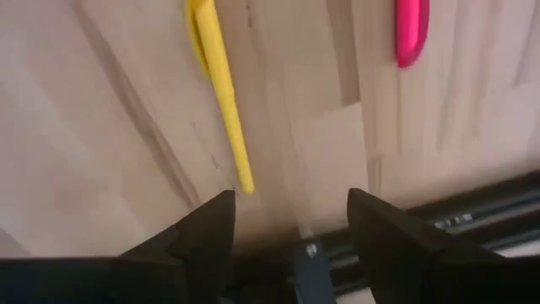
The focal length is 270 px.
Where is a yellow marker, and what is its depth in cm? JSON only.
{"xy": [221, 84], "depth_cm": 16.2}
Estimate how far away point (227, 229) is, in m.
0.088
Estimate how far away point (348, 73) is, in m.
0.175
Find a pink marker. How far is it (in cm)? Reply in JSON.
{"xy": [411, 29], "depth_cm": 15.6}
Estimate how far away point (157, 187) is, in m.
0.200
